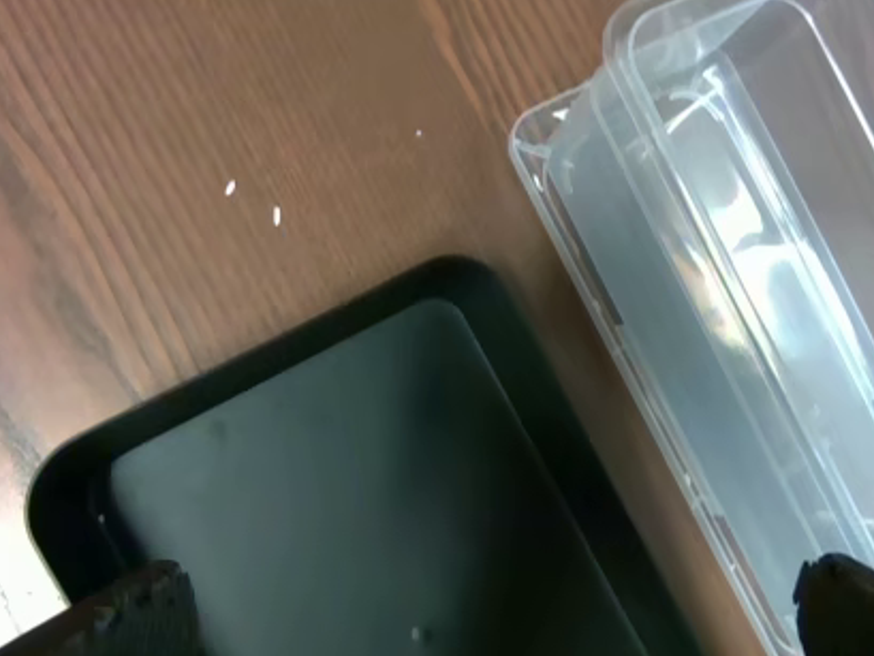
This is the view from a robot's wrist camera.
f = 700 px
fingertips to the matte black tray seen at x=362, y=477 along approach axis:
0.17 m
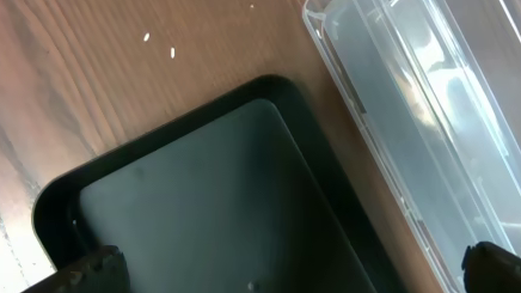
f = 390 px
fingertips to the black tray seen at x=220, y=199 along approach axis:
0.17 m
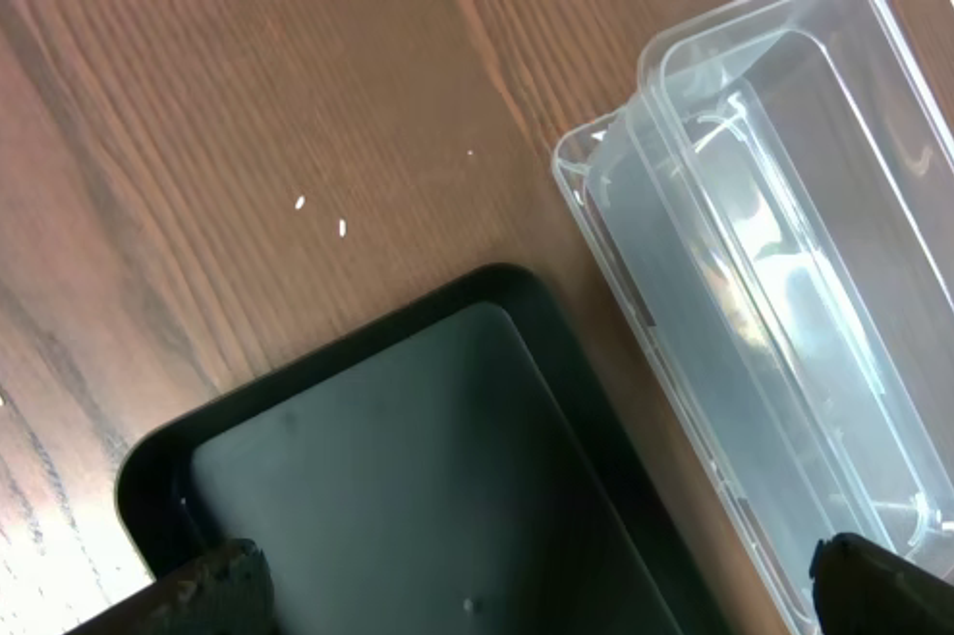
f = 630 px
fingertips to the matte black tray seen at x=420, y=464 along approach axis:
0.17 m
